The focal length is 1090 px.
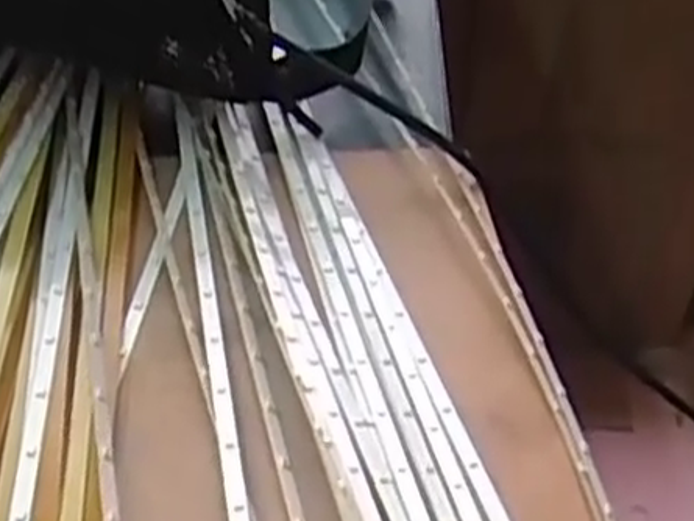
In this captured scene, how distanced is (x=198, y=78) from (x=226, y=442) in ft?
0.58

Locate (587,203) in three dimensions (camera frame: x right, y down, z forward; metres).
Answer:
(0.257, -0.061, 1.157)

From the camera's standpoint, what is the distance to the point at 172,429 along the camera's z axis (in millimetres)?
367

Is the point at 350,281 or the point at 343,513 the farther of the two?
the point at 350,281

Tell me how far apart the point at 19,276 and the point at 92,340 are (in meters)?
0.04

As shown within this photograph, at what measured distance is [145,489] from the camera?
343 mm

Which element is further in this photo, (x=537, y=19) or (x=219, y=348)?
(x=537, y=19)

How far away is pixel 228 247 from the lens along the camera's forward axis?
42.8cm

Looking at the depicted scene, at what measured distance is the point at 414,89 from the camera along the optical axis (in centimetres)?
51.1

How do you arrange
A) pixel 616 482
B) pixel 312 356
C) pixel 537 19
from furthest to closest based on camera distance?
pixel 616 482 > pixel 537 19 > pixel 312 356

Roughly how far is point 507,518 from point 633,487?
0.94 meters

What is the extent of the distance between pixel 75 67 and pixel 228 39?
67 millimetres

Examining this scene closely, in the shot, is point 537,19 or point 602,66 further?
point 537,19

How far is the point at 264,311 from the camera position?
0.40 meters

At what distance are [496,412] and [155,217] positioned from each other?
160mm

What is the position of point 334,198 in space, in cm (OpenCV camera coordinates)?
(-0.5, -2.5, 45.3)

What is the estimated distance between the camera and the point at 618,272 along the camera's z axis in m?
1.24

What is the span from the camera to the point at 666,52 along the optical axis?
37.43 inches

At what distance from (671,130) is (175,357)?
0.79m

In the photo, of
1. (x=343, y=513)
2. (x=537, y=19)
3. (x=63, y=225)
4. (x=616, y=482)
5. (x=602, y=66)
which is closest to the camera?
(x=343, y=513)

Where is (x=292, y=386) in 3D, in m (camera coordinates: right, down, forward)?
(-0.018, 0.043, 0.372)

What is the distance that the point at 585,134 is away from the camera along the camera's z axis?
1059 mm

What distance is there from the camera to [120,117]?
1.576ft
